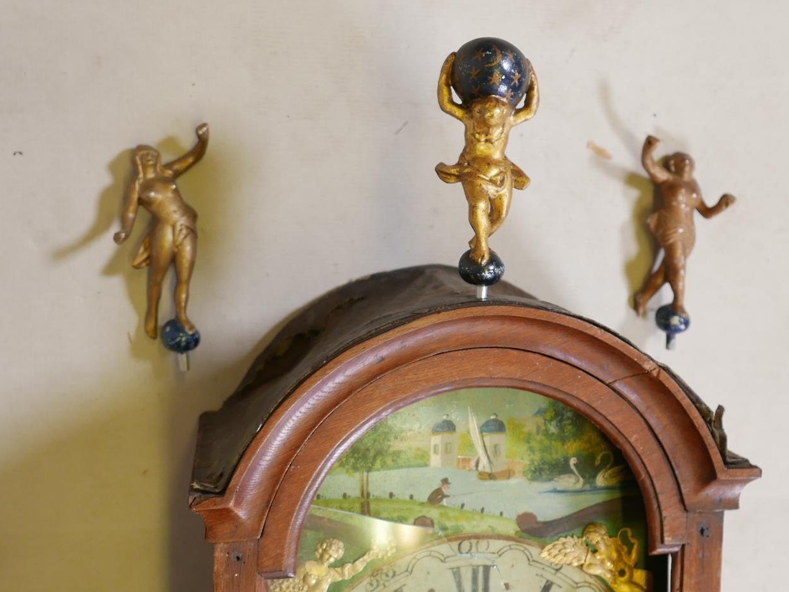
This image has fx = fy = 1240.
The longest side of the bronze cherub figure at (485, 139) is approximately 16.6 cm.
